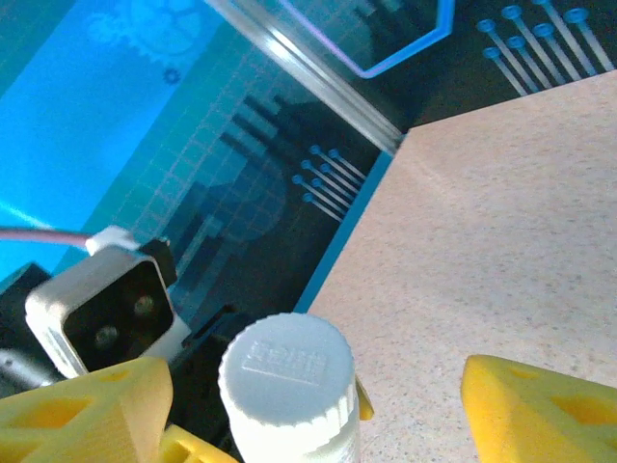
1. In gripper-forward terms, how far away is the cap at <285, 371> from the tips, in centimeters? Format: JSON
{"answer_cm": 1.3}
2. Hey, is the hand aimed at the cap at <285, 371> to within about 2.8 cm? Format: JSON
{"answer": true}
